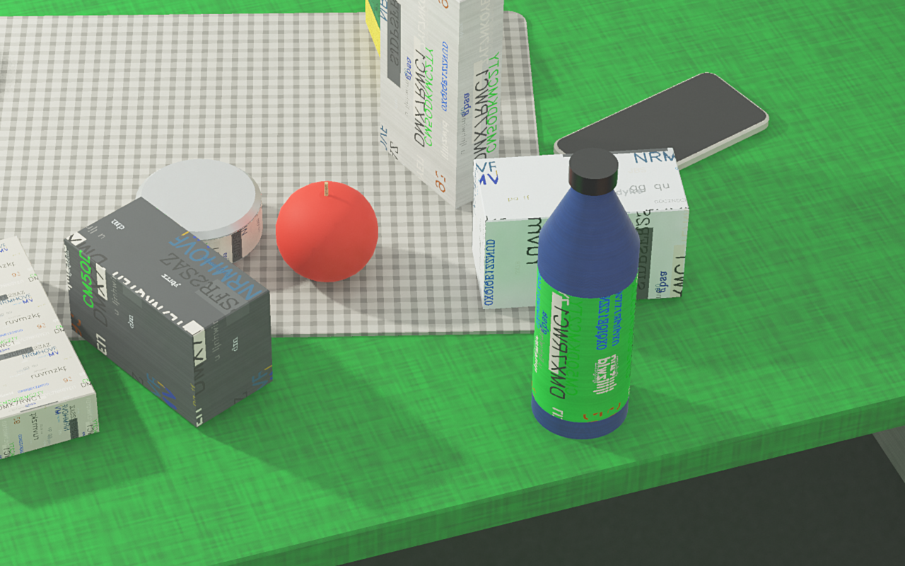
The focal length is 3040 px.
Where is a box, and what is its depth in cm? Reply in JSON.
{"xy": [169, 310], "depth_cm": 189.4}
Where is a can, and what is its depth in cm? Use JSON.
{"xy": [209, 204], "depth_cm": 204.2}
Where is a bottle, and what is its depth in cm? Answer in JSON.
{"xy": [585, 304], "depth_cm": 185.5}
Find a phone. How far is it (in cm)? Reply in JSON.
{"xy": [676, 122], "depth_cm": 216.4}
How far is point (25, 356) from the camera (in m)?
1.926
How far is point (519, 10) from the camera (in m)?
2.277
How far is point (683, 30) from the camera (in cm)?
226.2
